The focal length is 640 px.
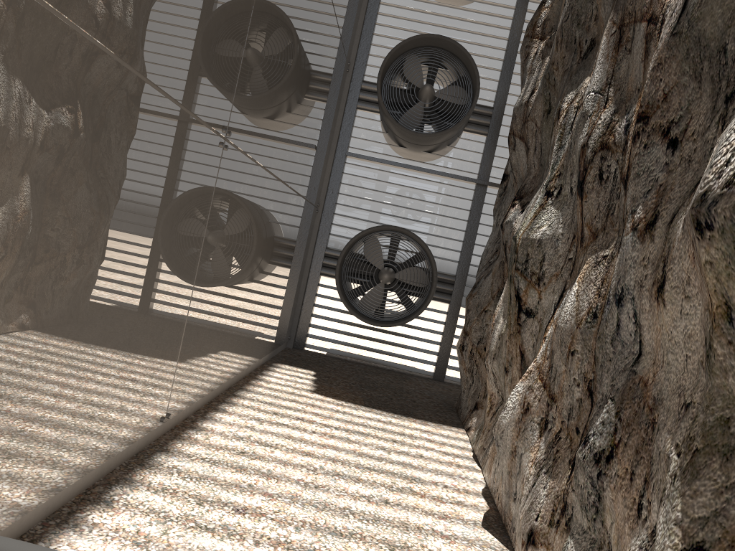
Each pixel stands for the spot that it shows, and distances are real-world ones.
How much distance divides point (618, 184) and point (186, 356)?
145 inches

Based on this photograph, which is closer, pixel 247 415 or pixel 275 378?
pixel 247 415

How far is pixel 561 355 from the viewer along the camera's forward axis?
4.35 metres

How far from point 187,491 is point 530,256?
3358 millimetres

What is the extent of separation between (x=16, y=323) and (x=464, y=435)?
581cm

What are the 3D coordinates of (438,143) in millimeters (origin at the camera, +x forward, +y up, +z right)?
(10633, 2200, 1181)

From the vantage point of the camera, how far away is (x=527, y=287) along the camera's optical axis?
5614 millimetres

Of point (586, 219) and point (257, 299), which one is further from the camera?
point (257, 299)

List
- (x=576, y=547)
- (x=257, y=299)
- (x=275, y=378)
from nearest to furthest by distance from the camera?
(x=576, y=547), (x=257, y=299), (x=275, y=378)

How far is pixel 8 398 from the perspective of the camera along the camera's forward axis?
290 cm

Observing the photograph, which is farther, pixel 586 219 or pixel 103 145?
pixel 586 219

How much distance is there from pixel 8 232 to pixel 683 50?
3321 millimetres

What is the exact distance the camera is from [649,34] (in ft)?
13.3

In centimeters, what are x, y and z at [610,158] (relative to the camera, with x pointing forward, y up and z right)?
(439, 81, 167)

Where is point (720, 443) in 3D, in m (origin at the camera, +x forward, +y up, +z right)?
(2.29, -0.60, 1.27)

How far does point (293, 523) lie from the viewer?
13.8 ft

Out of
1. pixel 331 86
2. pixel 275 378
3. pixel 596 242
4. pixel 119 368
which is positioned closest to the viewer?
pixel 119 368

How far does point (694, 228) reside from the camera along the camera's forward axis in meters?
2.33

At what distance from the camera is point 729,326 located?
227cm

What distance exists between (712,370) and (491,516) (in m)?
3.18

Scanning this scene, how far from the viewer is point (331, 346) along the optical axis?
11.5m

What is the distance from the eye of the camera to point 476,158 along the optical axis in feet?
37.3

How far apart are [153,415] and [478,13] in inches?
367
